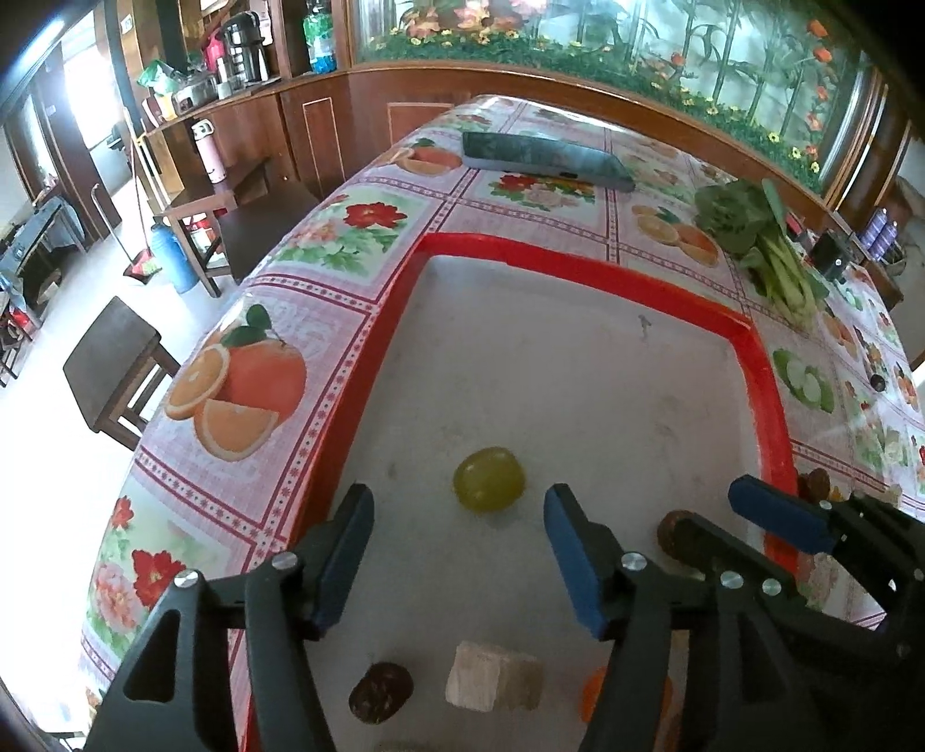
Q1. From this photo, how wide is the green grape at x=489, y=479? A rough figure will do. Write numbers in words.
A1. three centimetres

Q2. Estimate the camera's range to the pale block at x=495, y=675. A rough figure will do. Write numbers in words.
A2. eight centimetres

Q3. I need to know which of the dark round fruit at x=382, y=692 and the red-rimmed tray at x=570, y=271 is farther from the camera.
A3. the red-rimmed tray

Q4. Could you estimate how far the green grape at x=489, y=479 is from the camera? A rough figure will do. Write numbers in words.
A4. twelve centimetres

